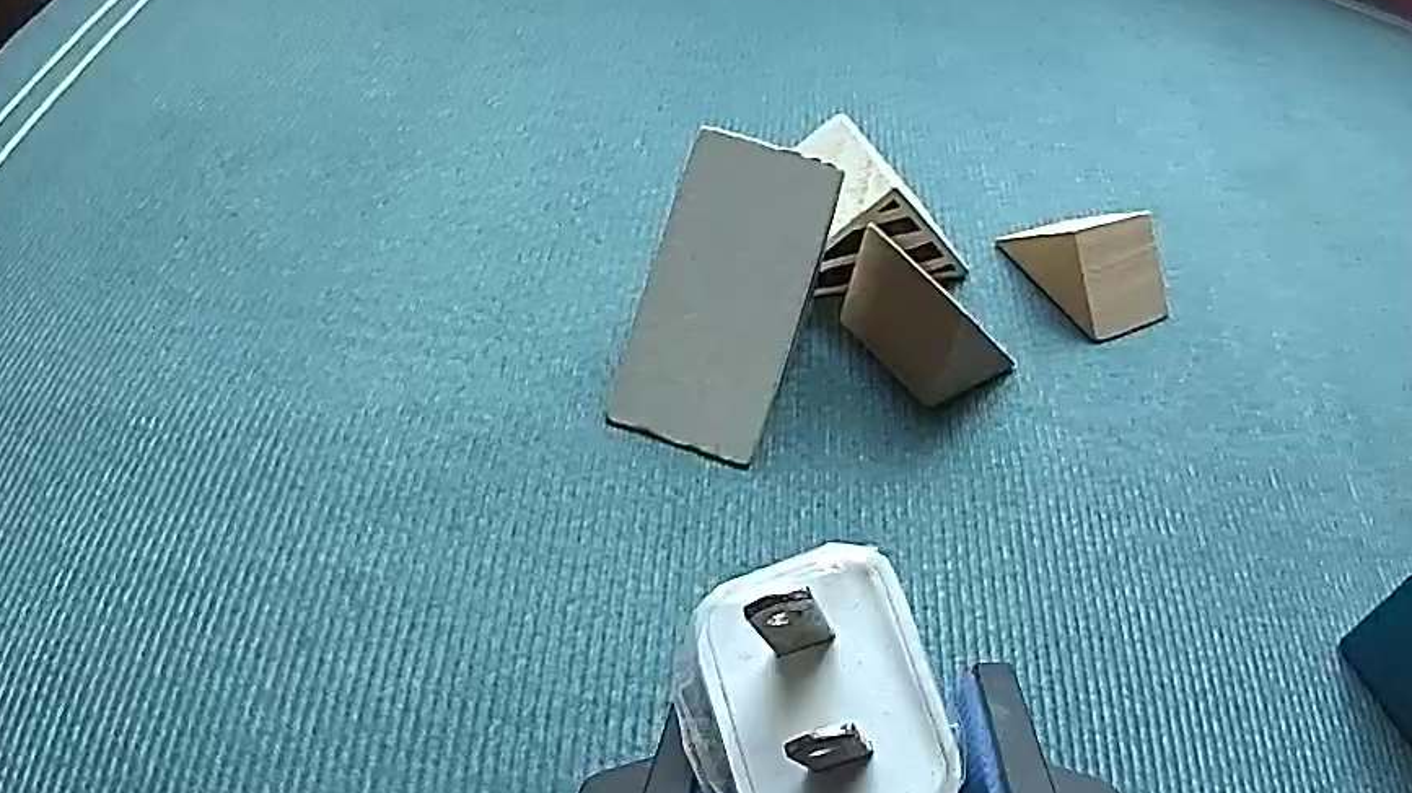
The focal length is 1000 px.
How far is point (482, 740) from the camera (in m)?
0.140
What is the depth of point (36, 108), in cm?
21.3
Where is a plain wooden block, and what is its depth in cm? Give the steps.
Position in the image: (899, 311)
Endpoints: (855, 269), (975, 387)
Apparent size = sqrt((975 - 855)^2 + (387 - 269)^2) = 168 px
Real size ≈ 3.5 cm
Depth = focal length * real size / apparent size = 1000 * 3.5 / 168 = 20.8 cm
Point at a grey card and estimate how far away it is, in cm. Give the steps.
Position in the image: (727, 289)
Endpoints: (675, 444), (774, 147)
Apparent size = sqrt((774 - 675)^2 + (444 - 147)^2) = 313 px
Real size ≈ 5.9 cm
Depth = focal length * real size / apparent size = 1000 * 5.9 / 313 = 18.8 cm
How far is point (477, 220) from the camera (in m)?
0.217
